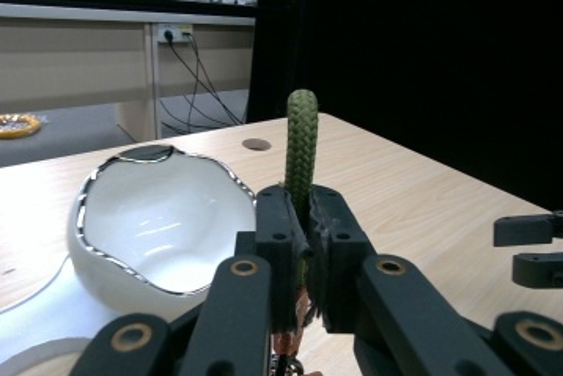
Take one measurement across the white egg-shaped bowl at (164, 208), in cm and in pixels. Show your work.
Physical size ≈ 13.0 cm
Edges: (100, 301), (204, 156)
Apparent size = √((204 - 100)² + (301 - 156)²) = 178 px
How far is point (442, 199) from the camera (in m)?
0.488
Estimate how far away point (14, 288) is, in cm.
27.6
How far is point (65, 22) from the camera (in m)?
1.300
